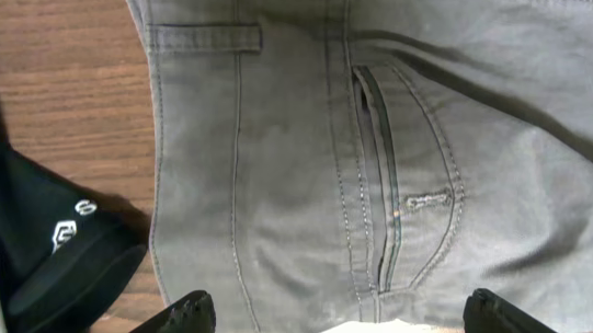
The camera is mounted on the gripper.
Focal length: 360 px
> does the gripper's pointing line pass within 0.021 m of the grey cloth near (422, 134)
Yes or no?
No
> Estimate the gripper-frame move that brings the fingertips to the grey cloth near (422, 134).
Right by 0.033 m, up by 0.027 m, forward by 0.064 m
